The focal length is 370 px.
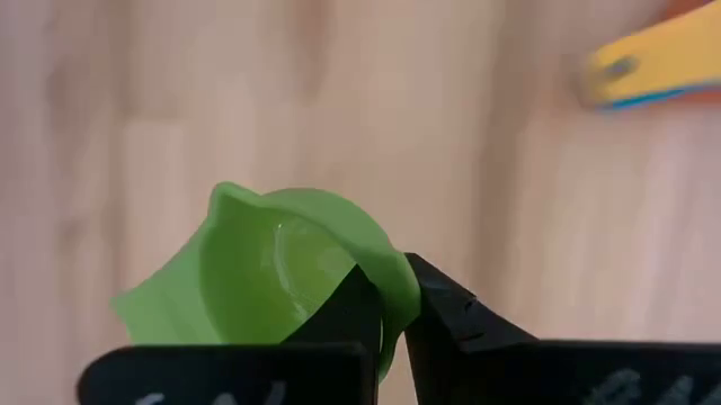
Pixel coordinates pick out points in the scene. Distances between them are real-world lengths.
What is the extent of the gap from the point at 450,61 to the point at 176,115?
0.187 meters

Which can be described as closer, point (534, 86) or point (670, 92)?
point (670, 92)

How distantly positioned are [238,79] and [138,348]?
0.238 meters

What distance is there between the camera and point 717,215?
25.4 centimetres

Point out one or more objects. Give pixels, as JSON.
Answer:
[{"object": "green cup", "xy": [276, 276]}]

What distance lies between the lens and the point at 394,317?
0.086 meters

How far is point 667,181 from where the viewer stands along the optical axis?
0.251 m

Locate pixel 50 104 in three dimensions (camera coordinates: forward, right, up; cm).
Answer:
(24.7, -20.9, 6.9)

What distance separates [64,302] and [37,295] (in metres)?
0.020

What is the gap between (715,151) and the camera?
9.75 inches

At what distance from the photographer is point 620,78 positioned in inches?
7.50

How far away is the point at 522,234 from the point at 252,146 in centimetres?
19.8

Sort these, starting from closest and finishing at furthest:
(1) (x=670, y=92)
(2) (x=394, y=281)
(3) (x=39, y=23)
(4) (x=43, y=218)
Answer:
(2) (x=394, y=281) < (1) (x=670, y=92) < (3) (x=39, y=23) < (4) (x=43, y=218)

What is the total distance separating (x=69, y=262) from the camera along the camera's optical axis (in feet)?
0.867

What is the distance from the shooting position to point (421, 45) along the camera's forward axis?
238mm

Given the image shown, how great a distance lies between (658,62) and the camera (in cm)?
17.9

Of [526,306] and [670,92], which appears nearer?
[670,92]

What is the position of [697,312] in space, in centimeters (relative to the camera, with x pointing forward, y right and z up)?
(26.6, 25.0, -7.8)
